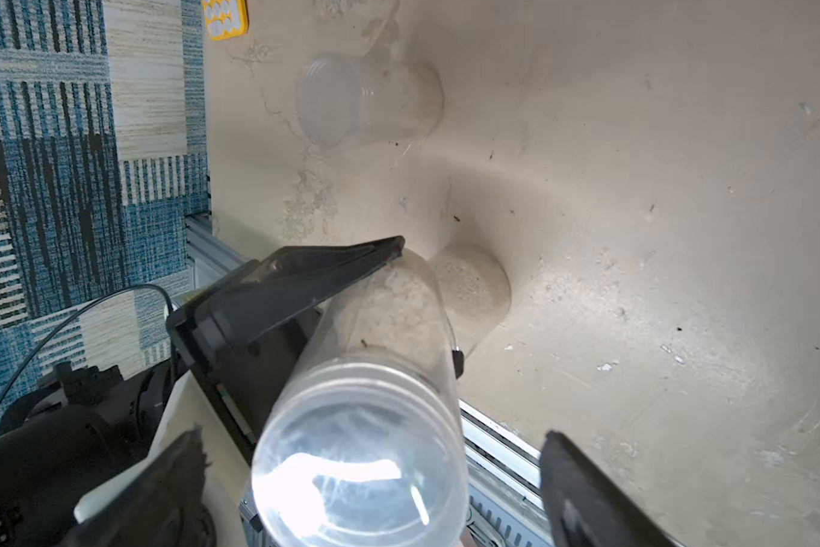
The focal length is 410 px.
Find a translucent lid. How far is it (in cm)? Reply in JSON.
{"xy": [357, 468], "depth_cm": 9.9}
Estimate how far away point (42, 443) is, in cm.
17.1
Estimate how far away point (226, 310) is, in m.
0.17
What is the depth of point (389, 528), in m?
0.10
